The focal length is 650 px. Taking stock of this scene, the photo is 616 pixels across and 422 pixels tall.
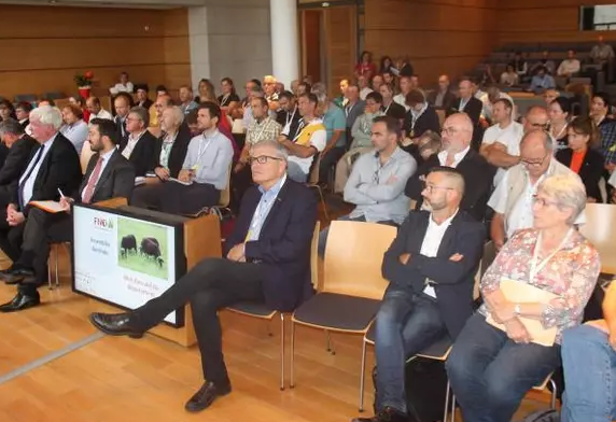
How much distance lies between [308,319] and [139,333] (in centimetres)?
96

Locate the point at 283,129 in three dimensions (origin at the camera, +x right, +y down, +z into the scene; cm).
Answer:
(-27, -90, 719)

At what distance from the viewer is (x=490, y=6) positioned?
17.2 m

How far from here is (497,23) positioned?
693 inches

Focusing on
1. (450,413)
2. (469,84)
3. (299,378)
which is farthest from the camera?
(469,84)

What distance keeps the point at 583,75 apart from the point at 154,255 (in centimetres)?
1239

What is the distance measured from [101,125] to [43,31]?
9135 mm

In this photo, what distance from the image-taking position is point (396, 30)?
13495 millimetres

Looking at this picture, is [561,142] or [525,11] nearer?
[561,142]

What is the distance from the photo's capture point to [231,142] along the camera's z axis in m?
5.35

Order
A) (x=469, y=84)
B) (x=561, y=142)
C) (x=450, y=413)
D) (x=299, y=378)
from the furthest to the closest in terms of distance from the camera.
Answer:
1. (x=469, y=84)
2. (x=561, y=142)
3. (x=299, y=378)
4. (x=450, y=413)

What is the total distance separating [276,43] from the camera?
11.5m

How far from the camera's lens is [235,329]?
4.19 meters

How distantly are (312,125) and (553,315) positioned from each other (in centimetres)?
403

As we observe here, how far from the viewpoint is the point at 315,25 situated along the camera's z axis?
15293 millimetres

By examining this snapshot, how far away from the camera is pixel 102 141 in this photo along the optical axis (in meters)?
4.70

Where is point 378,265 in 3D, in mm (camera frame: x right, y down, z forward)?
(372, 286, 3414)

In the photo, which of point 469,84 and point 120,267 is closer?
point 120,267

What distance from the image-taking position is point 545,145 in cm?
348

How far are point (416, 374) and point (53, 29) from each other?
39.2 ft

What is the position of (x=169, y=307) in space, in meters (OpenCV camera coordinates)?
(-0.70, 0.49, 3.35)

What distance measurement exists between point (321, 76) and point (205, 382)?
43.9ft
